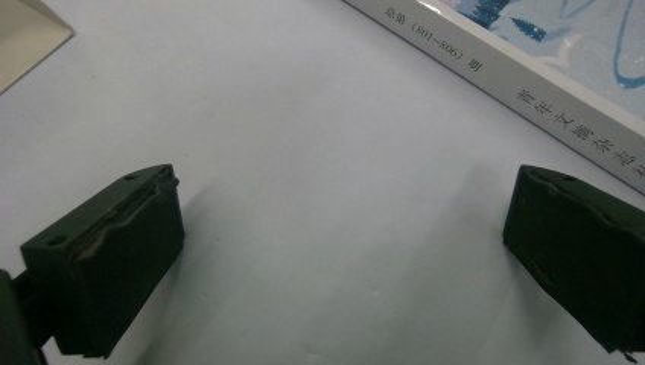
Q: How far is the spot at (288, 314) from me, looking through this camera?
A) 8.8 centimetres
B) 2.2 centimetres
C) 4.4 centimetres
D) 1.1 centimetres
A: A)
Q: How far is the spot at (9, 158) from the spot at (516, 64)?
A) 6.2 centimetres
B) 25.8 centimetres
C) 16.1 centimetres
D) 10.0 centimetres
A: C)
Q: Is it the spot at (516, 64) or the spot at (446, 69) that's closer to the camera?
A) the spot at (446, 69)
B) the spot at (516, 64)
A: B)
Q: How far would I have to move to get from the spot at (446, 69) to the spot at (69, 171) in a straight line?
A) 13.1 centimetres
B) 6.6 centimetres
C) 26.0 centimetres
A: A)
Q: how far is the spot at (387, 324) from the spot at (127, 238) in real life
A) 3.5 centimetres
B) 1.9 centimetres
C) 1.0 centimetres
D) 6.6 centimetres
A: D)
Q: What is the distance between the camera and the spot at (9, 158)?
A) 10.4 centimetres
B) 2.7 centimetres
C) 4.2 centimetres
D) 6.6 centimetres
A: A)
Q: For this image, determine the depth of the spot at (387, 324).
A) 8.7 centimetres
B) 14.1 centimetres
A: A)
